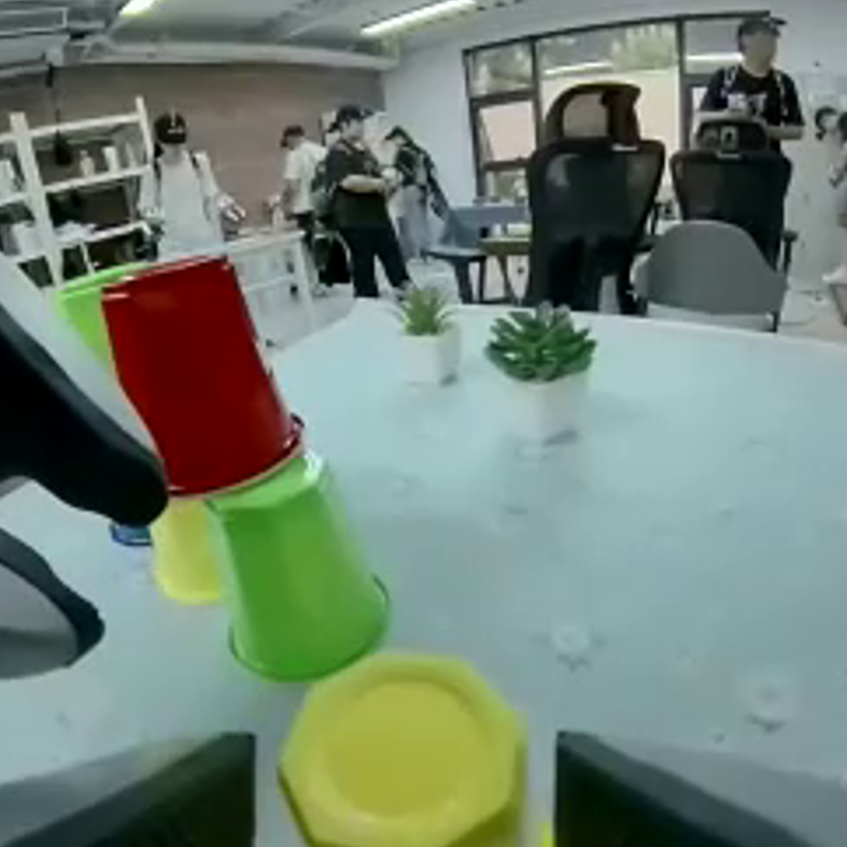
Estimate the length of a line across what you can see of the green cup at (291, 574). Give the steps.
True size ≈ 5.0 cm
Edges: (233, 602), (354, 545)
Size in the image = √((354 - 233)² + (602 - 545)²) = 134 px
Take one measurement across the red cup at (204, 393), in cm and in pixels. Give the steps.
True size ≈ 7.8 cm
Edges: (153, 270), (242, 483)
Size in the image = √((242 - 153)² + (483 - 270)²) = 231 px
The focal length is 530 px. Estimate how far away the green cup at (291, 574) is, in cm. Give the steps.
Depth = focal length · true size / size in the image = 530 · 5.0 / 134 = 19.8 cm
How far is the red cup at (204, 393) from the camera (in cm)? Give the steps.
Depth = focal length · true size / size in the image = 530 · 7.8 / 231 = 17.9 cm
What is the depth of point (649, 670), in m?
0.183
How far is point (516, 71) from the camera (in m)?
4.573
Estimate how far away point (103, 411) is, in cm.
12.2
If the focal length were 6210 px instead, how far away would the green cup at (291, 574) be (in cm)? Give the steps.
Depth = focal length · true size / size in the image = 6210 · 5.0 / 134 = 231.7 cm
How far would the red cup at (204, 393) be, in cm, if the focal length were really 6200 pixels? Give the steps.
Depth = focal length · true size / size in the image = 6200 · 7.8 / 231 = 209.4 cm
